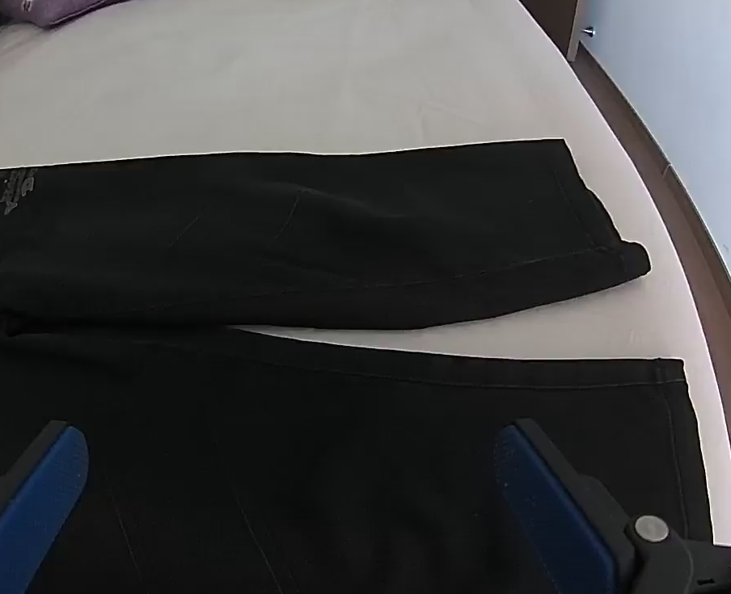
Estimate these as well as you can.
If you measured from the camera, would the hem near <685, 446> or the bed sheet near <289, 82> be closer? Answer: The hem
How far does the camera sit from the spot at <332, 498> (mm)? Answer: 197 mm
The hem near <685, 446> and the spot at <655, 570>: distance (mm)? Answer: 200 mm
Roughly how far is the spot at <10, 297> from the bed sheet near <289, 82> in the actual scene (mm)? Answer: 380 mm
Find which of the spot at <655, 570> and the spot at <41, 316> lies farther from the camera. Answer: The spot at <41, 316>
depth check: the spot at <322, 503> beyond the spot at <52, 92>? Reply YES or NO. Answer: NO
